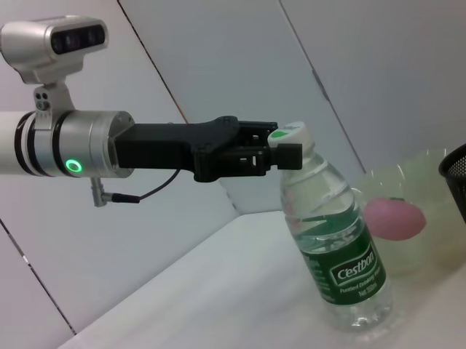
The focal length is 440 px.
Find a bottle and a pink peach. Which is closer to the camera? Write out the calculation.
Bottle: pixel (338, 255), depth ~ 36.0 cm
Pink peach: pixel (395, 219), depth ~ 46.1 cm
Depths: 36.0 < 46.1
Closer: bottle
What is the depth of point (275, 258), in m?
0.641
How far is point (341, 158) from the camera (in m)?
0.664
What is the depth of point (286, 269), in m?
0.586
